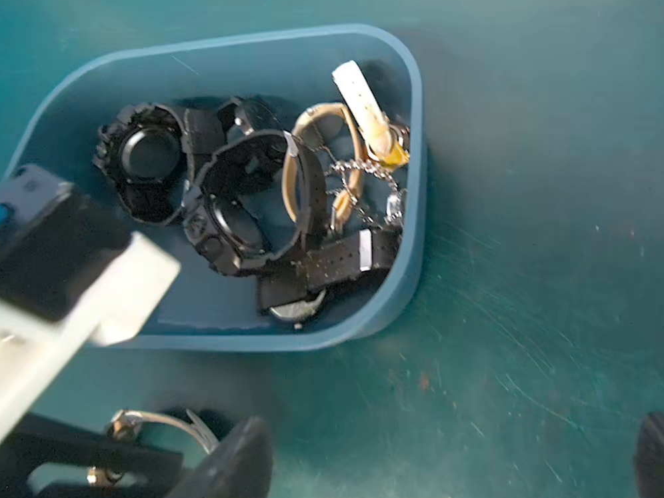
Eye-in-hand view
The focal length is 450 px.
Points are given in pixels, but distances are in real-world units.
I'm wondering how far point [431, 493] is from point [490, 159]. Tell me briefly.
Roughly 17.5 cm.
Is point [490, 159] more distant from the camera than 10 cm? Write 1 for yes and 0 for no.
1
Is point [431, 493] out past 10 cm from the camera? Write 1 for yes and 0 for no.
1
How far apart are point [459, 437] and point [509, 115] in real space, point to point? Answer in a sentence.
My estimate is 18.1 cm.
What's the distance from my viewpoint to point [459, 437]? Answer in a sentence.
The depth is 22.8 cm.
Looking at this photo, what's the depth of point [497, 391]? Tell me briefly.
Roughly 22.7 cm.
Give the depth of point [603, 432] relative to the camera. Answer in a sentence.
It's roughly 20.2 cm from the lens.
